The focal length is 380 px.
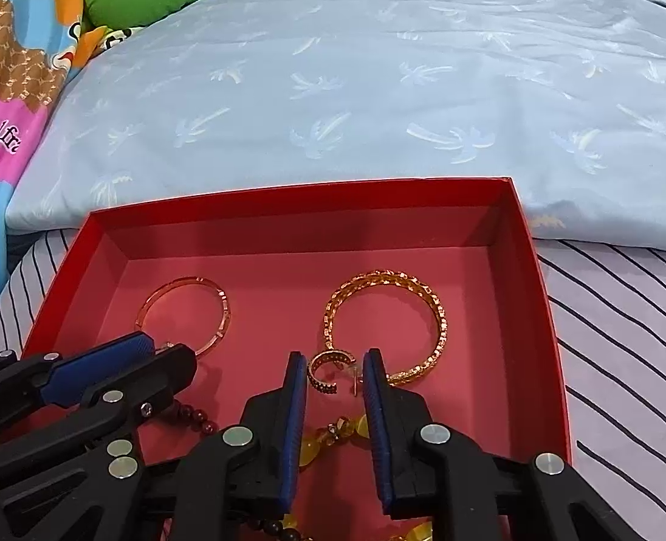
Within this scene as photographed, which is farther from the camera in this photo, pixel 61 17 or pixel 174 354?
pixel 61 17

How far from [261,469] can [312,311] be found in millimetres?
118

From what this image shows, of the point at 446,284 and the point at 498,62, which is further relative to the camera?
the point at 498,62

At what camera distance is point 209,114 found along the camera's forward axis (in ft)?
0.863

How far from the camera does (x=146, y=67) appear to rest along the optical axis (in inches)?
15.04

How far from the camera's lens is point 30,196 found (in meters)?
0.262

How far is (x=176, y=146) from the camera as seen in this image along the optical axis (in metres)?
0.244

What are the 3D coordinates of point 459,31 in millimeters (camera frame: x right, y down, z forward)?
(121, -230, 294)

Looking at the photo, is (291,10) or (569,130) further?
(291,10)

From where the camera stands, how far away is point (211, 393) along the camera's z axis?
0.560 feet

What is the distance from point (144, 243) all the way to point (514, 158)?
0.735ft

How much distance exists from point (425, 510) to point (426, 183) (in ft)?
0.439

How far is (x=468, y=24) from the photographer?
12.07 inches

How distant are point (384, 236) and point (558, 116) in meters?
0.147

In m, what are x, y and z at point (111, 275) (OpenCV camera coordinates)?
(-0.142, 0.003, 0.212)

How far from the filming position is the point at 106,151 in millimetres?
264

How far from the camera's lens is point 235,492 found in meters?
0.066

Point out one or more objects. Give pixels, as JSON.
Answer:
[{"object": "gold chain-link cuff", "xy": [386, 288]}]
